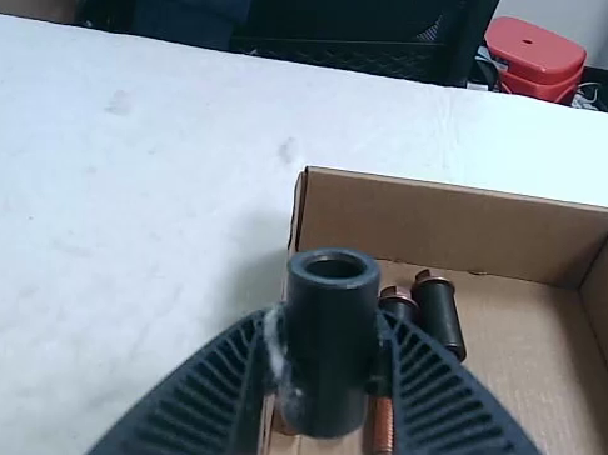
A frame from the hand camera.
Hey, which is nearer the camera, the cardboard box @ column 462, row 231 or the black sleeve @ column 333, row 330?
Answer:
The black sleeve.
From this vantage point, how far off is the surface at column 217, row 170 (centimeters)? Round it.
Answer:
34 cm.
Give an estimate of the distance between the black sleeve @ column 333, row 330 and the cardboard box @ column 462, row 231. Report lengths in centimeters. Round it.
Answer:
18 cm.
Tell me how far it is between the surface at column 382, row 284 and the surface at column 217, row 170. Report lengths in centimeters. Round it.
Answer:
12 cm.
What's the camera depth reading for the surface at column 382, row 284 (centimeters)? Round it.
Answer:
28 cm.
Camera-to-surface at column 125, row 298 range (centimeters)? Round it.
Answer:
26 cm.
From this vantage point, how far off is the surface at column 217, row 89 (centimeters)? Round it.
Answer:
41 cm.
